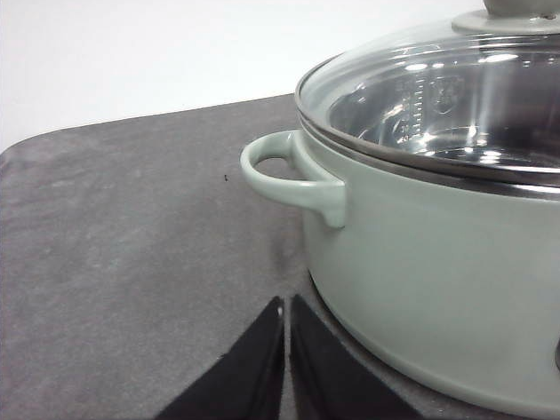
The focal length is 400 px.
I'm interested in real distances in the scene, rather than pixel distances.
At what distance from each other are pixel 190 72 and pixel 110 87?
0.444 feet

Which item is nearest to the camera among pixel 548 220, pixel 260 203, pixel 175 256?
pixel 548 220

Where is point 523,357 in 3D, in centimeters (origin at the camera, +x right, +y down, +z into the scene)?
(9.6, 5.9, 15.8)

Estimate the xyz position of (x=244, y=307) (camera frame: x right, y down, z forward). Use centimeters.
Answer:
(-2.6, 7.2, 29.6)

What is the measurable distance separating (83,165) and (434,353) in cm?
52.9

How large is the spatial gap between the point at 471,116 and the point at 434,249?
21.1 cm

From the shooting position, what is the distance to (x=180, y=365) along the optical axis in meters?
0.26

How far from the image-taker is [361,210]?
0.578ft

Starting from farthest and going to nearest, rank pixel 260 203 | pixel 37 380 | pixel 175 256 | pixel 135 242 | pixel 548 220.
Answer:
1. pixel 260 203
2. pixel 135 242
3. pixel 175 256
4. pixel 37 380
5. pixel 548 220

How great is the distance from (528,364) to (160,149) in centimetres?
52.5

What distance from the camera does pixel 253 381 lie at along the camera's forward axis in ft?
0.26

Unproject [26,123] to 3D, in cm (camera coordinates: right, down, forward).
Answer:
(-43.1, -14.7, 70.3)

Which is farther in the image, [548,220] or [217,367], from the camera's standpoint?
[548,220]

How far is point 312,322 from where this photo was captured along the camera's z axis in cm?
10.7

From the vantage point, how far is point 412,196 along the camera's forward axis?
0.15 meters

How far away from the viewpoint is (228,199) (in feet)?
1.42

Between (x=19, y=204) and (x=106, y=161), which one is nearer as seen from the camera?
(x=19, y=204)

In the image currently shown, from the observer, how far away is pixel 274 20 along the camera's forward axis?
0.66 metres

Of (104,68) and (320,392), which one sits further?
(104,68)

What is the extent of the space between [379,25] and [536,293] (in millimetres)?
648

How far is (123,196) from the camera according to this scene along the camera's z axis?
0.47 metres

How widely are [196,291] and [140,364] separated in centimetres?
6.8

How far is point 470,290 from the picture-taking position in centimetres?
15.4
